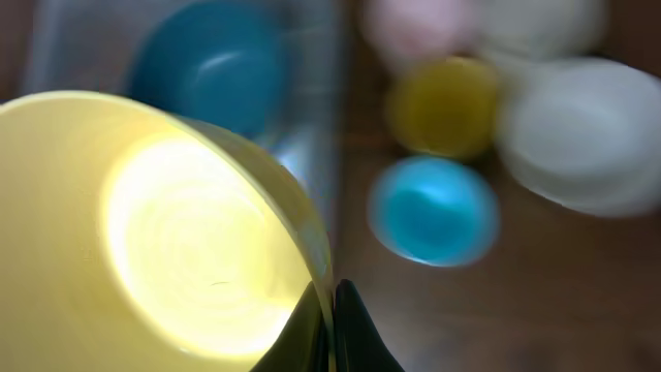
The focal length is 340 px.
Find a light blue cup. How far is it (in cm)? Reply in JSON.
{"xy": [435, 223], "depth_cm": 25.6}
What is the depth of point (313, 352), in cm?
6.7
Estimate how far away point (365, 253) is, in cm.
32.7
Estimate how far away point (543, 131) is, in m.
0.303
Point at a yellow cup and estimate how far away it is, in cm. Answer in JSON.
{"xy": [441, 102], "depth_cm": 25.8}
